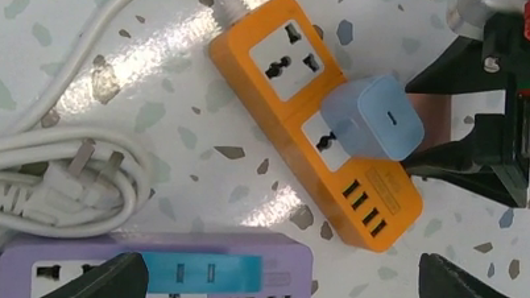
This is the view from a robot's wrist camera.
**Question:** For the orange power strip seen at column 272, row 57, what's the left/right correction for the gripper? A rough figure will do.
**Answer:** Something like 1 centimetre left.

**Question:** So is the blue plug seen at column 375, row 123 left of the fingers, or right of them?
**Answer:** I'd say right.

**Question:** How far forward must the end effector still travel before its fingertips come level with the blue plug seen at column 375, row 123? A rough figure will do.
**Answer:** The blue plug seen at column 375, row 123: 11 centimetres.

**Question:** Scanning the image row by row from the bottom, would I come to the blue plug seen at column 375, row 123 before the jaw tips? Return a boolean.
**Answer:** False.

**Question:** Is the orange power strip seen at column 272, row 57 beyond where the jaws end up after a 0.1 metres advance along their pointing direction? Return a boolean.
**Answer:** true

